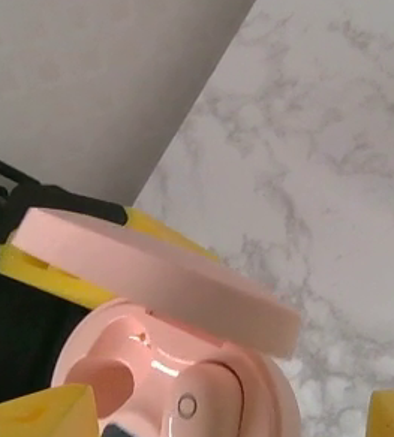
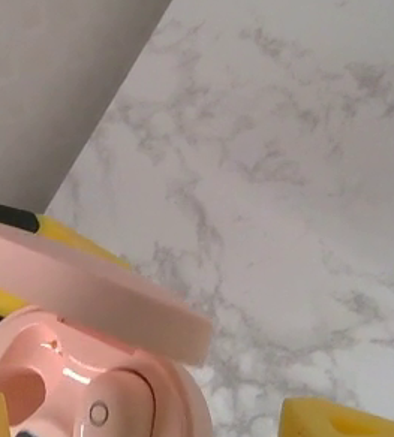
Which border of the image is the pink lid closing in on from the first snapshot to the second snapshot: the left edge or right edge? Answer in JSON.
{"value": "left edge"}
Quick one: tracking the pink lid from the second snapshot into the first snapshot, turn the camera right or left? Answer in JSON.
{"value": "right"}
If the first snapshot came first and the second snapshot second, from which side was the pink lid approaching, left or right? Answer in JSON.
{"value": "right"}
